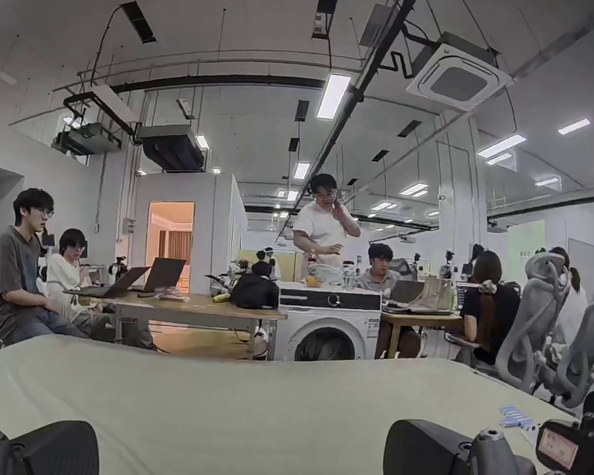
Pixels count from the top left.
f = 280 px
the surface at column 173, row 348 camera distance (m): 1.42
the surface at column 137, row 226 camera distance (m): 5.82
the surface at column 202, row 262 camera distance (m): 6.10
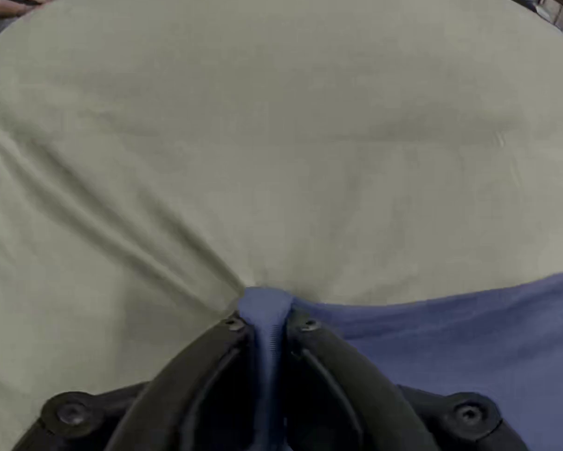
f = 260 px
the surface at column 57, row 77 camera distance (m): 0.16
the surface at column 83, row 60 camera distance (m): 0.17
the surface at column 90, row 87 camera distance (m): 0.15
